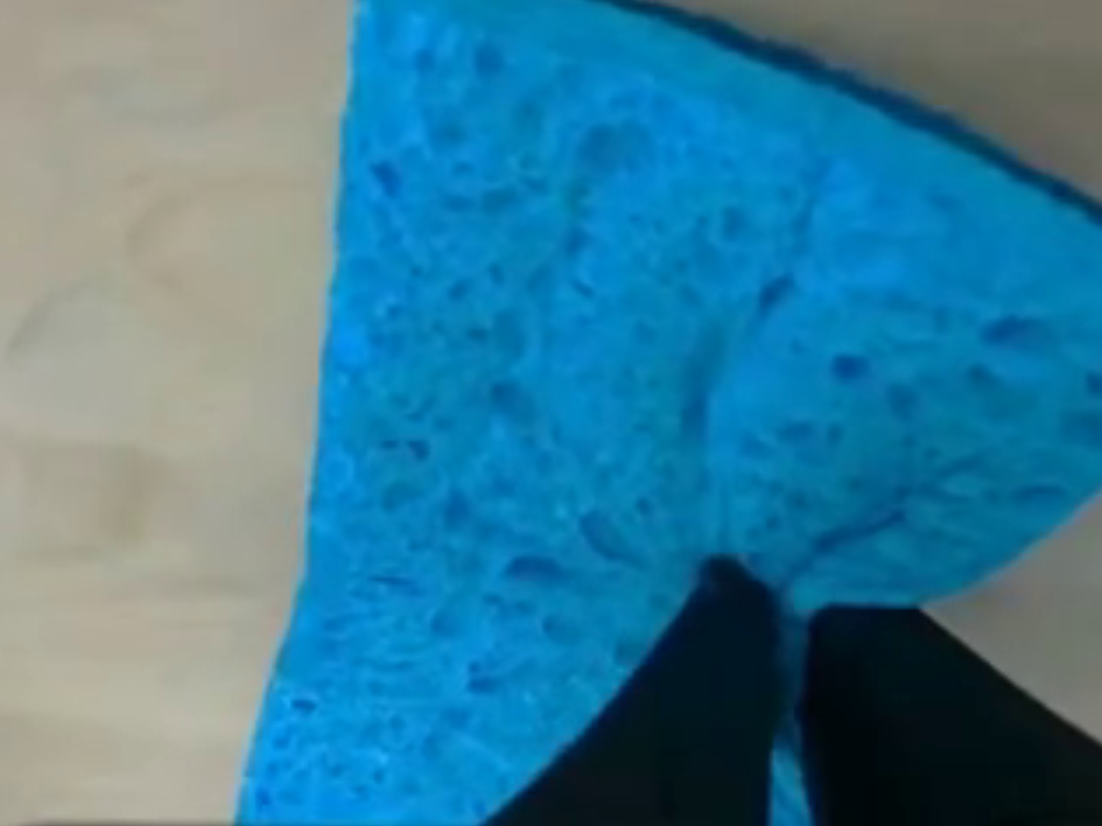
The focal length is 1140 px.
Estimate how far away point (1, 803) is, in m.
0.137
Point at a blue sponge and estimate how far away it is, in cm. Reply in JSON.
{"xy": [736, 323], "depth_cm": 9.1}
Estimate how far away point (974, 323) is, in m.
0.085
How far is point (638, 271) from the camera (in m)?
0.091
